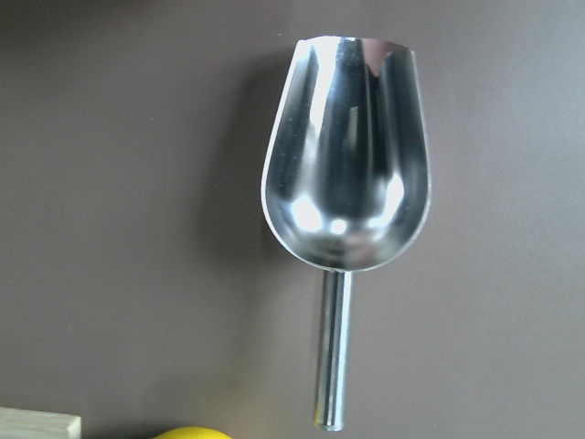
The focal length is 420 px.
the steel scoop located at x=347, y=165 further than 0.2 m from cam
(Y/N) Y
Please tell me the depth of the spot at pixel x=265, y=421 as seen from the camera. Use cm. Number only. 31
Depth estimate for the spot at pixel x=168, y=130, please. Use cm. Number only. 28
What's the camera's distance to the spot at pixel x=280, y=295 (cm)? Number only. 30
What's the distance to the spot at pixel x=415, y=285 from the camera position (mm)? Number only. 298
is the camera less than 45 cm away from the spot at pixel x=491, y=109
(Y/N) Y
